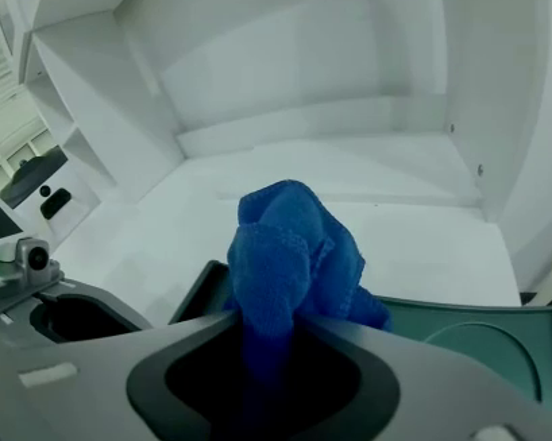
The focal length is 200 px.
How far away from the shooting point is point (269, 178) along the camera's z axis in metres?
0.349

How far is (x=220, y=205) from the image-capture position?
351 millimetres

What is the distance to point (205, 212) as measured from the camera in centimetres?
35.2

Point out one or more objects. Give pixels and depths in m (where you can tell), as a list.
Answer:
- cloth (292, 251): 0.098 m
- box (491, 358)

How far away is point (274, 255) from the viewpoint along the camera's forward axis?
0.315 feet

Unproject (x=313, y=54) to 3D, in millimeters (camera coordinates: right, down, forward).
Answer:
(74, -319, 322)

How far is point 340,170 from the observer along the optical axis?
30.1 centimetres

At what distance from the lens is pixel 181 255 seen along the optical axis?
291mm

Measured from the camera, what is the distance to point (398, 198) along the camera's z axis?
23.4 centimetres

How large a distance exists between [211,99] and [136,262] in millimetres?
432

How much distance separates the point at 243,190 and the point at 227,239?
104mm

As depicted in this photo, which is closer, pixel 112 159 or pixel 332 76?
pixel 332 76

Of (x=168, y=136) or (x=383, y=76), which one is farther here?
(x=168, y=136)

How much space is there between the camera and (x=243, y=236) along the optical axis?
0.342 feet

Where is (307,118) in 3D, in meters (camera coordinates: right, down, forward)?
(0.065, -0.213, 0.393)

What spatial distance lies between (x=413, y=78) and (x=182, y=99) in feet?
1.875

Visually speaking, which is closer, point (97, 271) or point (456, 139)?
point (456, 139)

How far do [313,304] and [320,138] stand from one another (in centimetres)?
37.2
